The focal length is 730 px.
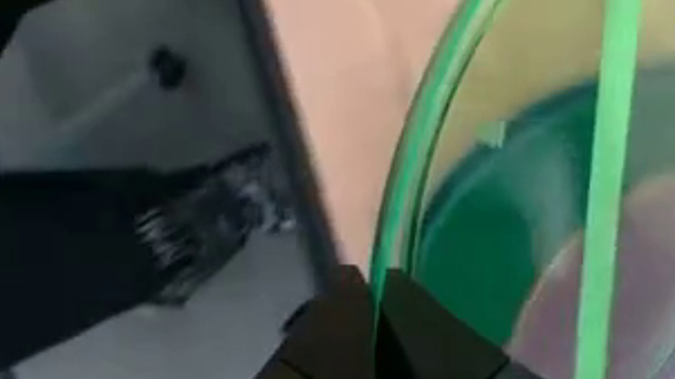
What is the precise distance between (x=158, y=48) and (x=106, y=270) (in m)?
0.556

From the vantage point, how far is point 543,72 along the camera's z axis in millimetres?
333

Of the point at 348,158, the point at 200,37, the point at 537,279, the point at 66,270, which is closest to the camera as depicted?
the point at 537,279

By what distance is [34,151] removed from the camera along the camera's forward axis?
123.9 cm

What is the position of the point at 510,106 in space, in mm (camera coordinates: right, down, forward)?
(77, -37, 328)

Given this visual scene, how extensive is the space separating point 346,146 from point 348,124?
11mm

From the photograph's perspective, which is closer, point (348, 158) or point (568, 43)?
point (568, 43)

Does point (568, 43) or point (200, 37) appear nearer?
point (568, 43)

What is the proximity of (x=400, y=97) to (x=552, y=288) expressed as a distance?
119mm

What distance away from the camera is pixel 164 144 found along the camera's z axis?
1.186m

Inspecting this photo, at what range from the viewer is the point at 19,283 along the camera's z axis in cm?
69.3

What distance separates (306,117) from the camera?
36.9cm

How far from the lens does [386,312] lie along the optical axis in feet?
0.292

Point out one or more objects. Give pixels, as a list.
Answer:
- translucent lime plate (617, 99)

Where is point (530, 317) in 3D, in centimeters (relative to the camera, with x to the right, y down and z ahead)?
(7.8, 5.1, 29.7)

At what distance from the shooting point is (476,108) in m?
0.339

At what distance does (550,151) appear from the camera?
30.7cm

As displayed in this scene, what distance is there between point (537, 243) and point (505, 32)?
0.337 feet
